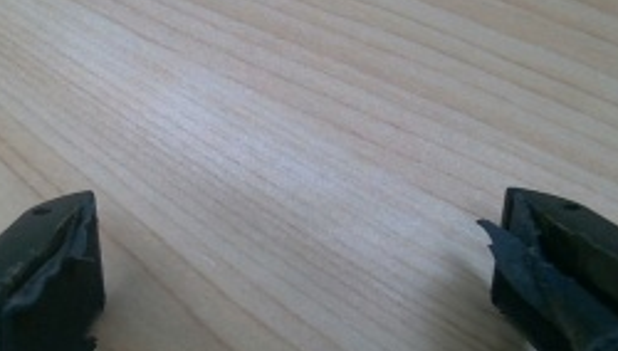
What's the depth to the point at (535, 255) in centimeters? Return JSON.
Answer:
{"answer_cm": 8.1}
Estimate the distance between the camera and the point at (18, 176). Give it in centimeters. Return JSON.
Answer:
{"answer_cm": 11.1}
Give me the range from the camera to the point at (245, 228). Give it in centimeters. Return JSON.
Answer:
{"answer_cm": 11.0}
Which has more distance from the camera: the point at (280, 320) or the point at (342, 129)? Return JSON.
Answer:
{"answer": "point at (342, 129)"}
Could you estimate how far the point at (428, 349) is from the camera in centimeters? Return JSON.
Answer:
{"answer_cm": 10.1}
